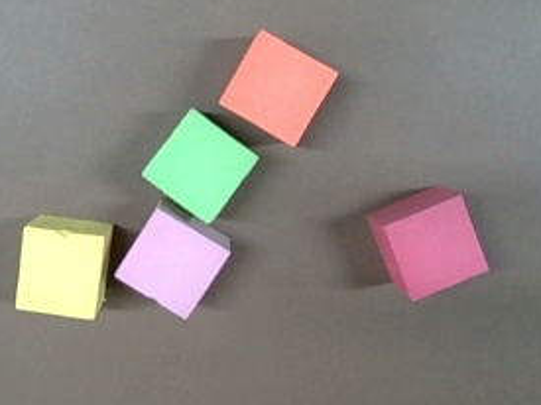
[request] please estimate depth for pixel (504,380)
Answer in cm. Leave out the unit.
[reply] 64.7
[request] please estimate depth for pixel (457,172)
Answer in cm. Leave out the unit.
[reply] 61.8
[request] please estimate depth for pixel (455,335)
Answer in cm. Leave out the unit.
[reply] 63.7
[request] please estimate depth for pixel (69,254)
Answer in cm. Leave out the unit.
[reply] 53.8
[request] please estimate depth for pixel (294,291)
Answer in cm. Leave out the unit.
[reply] 61.9
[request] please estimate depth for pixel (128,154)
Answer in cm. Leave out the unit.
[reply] 59.0
